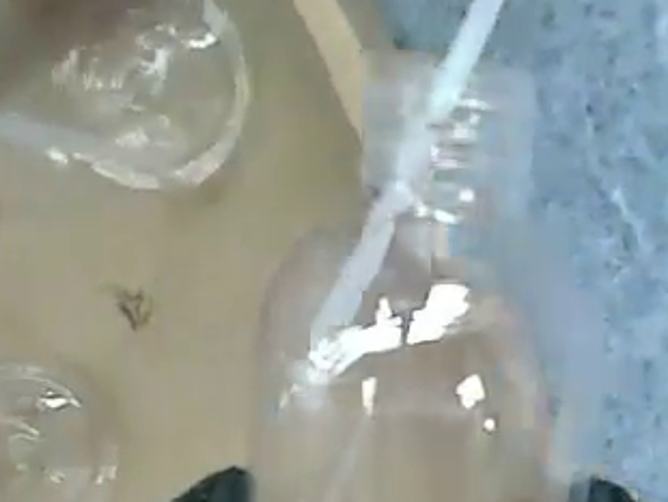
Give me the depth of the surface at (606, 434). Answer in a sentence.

Seen from the camera, the surface at (606, 434) lies at a depth of 16.7 cm.

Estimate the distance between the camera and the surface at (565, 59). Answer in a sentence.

From the viewpoint of this photo, the surface at (565, 59) is 16.4 cm away.

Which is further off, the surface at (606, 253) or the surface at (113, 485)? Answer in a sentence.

Out of the surface at (606, 253) and the surface at (113, 485), the one further from the camera is the surface at (113, 485).

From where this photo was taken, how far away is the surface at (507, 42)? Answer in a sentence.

In this image, the depth of the surface at (507, 42) is roughly 16.7 cm.

